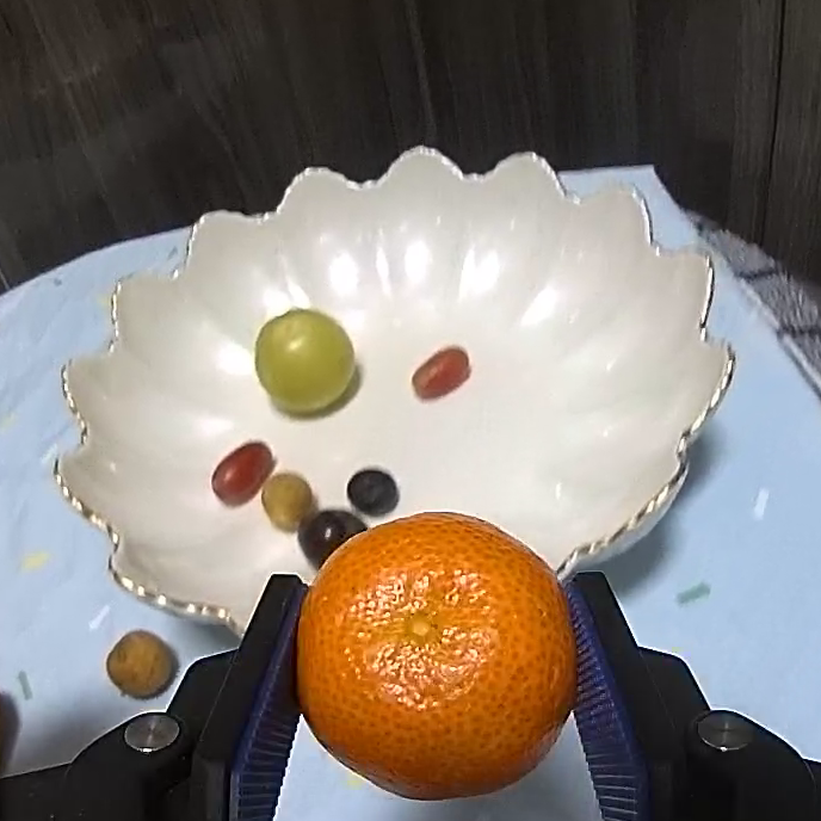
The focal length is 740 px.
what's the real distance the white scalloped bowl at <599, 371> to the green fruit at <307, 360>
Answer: 13.4 centimetres
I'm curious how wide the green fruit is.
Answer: 4.6 centimetres
